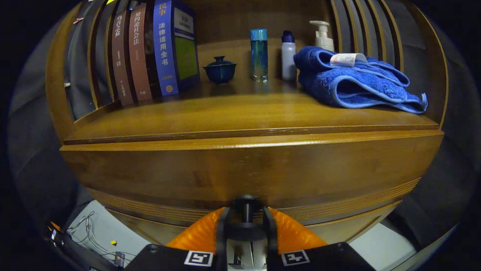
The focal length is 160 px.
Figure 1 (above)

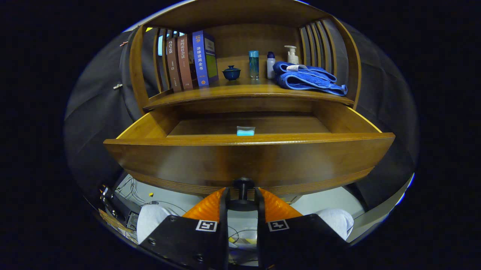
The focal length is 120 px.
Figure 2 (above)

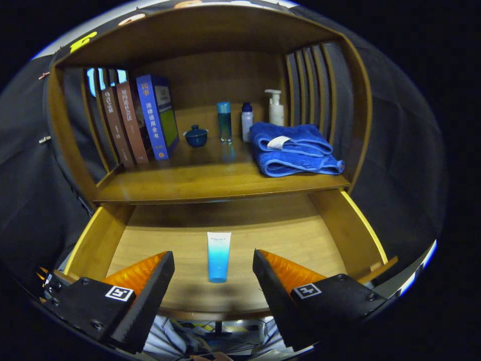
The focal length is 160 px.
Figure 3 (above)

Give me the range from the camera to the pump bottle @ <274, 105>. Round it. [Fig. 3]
It's 0.42 meters away.
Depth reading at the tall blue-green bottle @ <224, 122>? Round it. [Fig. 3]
Somewhere near 0.44 meters.
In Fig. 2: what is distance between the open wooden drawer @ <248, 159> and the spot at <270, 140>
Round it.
approx 0.03 meters
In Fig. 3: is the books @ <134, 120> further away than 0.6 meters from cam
No
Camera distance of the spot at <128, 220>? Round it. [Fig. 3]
The spot at <128, 220> sits about 0.33 meters away.
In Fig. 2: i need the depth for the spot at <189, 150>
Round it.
Close to 0.12 meters.
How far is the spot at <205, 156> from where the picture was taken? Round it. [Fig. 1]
0.11 meters from the camera.
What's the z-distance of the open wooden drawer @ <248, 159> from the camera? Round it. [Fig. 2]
I'd say 0.12 meters.
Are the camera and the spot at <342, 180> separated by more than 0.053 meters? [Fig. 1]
Yes
